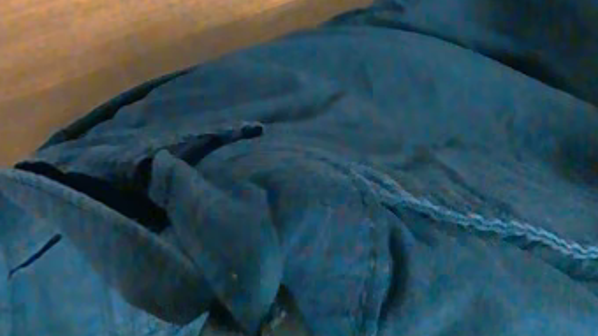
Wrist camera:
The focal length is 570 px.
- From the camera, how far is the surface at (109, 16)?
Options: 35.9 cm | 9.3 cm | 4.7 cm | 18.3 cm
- 35.9 cm
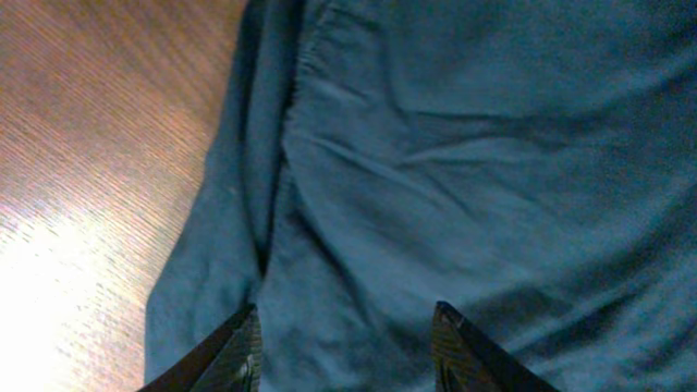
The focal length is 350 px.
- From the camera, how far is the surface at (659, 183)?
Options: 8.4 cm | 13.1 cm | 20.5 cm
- 20.5 cm
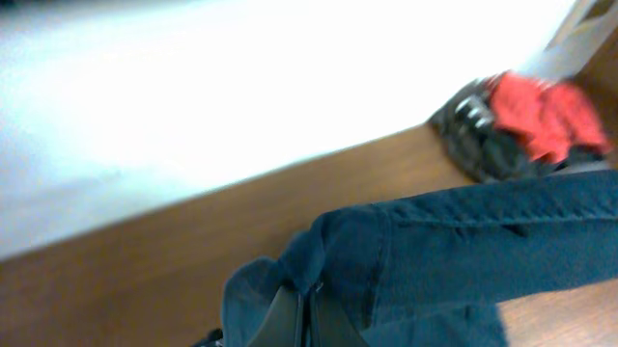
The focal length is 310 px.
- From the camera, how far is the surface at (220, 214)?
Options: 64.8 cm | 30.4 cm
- 64.8 cm
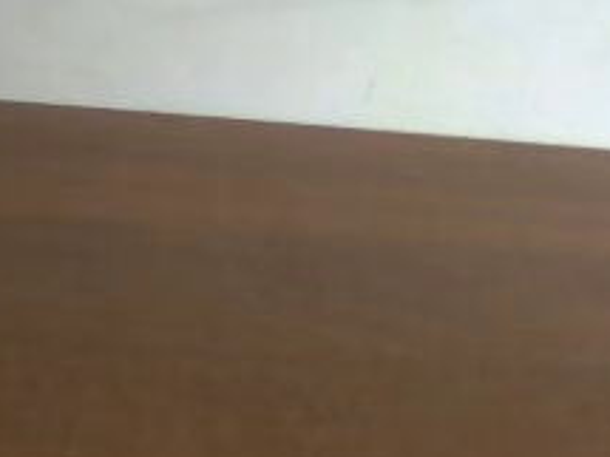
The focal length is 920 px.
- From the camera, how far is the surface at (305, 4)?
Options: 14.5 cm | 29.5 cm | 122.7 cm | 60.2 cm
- 60.2 cm
